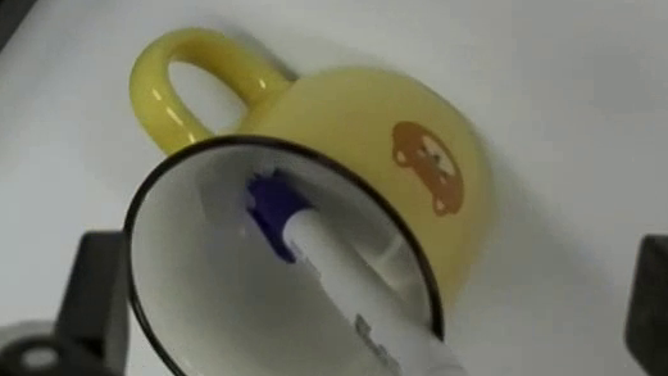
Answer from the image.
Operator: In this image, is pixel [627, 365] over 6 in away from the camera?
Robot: Yes.
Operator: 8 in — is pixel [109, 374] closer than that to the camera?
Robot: Yes.
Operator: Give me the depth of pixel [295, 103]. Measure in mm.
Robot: Looks like 280 mm.
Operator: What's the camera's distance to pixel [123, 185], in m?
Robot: 0.376 m.
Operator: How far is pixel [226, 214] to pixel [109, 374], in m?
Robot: 0.197 m or so.
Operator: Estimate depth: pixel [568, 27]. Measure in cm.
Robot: Pixel [568, 27] sits about 29.1 cm away.
